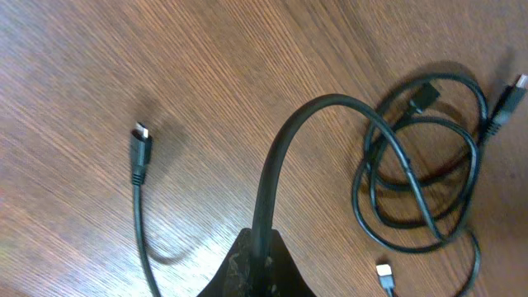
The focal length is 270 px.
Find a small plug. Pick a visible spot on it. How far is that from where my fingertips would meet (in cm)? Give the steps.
Where the fingertips would meet: pixel (261, 243), depth ~ 9.5 cm
Small plug: pixel (140, 137), depth ~ 18.0 cm
Forward = object depth - fingertip depth = 18.0 - 9.5 = 8.5 cm
Right of the fingertips ~ -8.3 cm
Down from the fingertips ~ -4.2 cm
Total distance = sqrt(forward**2 + right**2 + down**2) = sqrt(8.5**2 + (-8.3)**2 + (-4.2)**2) = 12.6 cm
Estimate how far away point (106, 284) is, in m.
0.21
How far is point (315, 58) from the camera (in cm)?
19.1
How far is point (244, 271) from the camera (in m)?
0.06
